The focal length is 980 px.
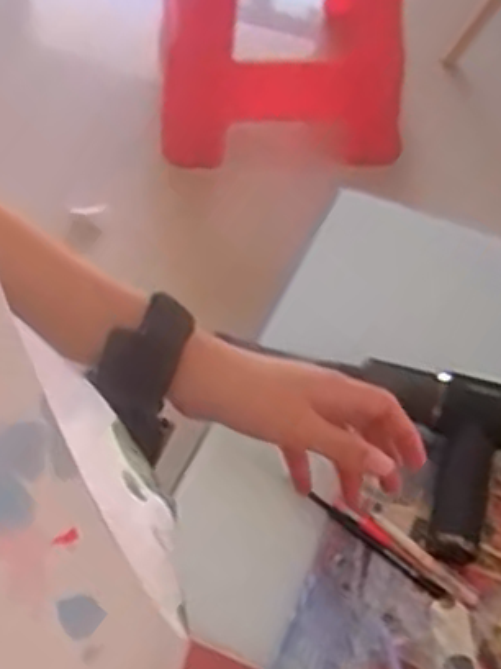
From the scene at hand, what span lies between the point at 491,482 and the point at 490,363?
0.21 metres

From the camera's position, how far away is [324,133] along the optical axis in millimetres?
1621

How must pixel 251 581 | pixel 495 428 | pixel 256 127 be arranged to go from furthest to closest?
1. pixel 256 127
2. pixel 495 428
3. pixel 251 581

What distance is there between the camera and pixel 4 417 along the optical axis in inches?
9.27

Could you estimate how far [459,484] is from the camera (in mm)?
950

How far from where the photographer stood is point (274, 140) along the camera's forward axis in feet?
5.46

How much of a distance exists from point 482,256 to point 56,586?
3.034ft

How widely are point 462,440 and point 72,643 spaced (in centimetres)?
74.1

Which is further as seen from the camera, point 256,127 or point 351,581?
point 256,127

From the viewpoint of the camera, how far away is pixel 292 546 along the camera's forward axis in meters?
0.89

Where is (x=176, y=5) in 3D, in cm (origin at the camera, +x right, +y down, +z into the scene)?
(-12.1, -51.8, 160.6)

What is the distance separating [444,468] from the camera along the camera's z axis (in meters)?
0.95

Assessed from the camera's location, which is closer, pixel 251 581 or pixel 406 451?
pixel 406 451

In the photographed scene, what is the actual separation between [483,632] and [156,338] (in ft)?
1.73

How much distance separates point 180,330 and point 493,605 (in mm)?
526

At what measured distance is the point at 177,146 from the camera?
1710 millimetres

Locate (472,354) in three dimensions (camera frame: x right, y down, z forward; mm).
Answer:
(247, 25, 1125)

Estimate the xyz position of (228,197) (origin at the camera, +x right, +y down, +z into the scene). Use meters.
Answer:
(-0.040, -0.234, 1.731)

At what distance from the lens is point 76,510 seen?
0.843ft

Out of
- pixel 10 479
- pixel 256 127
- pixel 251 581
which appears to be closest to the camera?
pixel 10 479

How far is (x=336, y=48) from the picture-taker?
1550 millimetres
